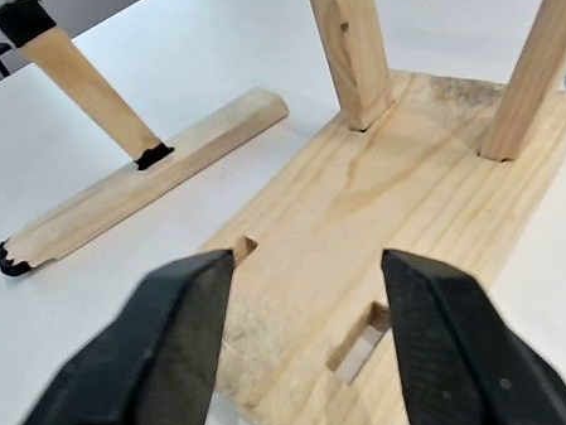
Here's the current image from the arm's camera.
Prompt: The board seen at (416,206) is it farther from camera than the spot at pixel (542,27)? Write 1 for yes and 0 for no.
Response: 1

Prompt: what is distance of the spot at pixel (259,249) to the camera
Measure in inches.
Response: 7.9 inches

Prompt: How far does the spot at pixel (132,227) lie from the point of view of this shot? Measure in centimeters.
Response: 28.6 centimeters

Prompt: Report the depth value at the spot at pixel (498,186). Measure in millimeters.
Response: 185 millimeters

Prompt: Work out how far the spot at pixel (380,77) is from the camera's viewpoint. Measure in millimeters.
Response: 242 millimeters

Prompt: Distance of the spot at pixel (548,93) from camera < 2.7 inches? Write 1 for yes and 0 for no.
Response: 0

